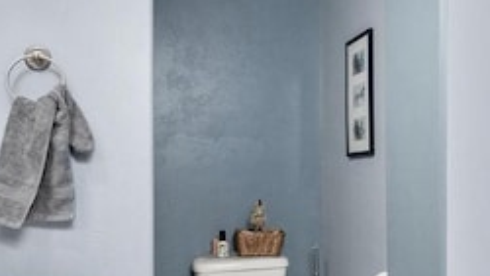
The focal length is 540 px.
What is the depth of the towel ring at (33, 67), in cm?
165.3
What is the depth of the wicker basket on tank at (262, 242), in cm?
274.4
